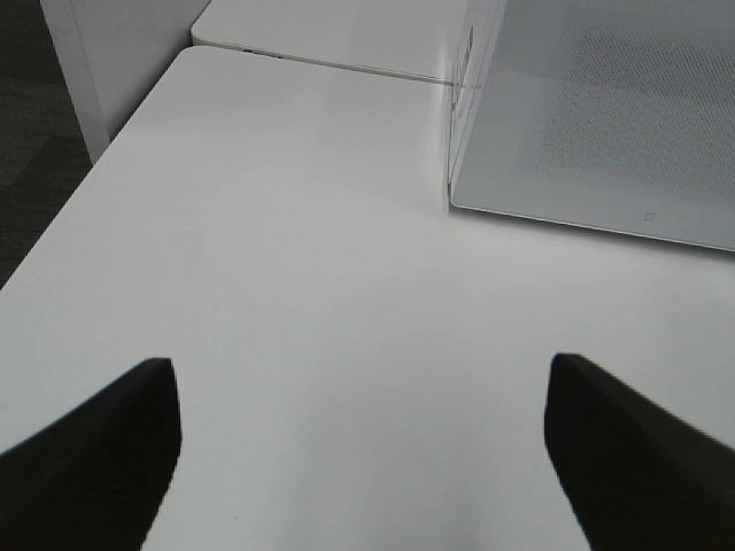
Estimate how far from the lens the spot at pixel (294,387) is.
It's about 16 in away.
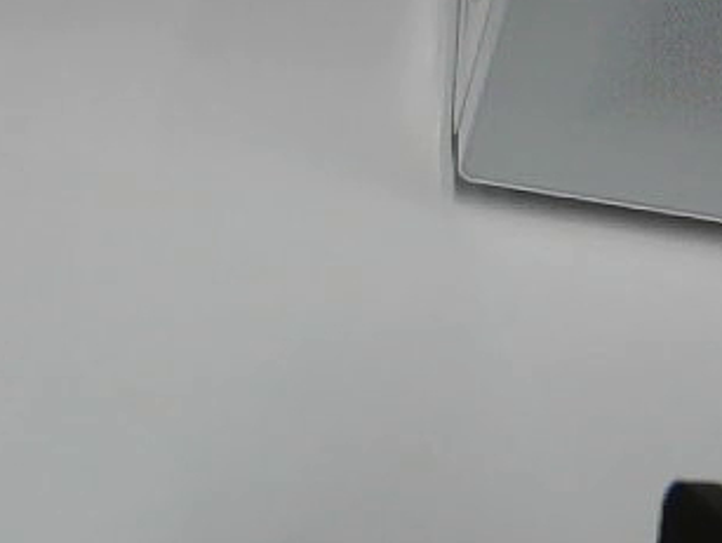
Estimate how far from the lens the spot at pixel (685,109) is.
It's about 19 in away.
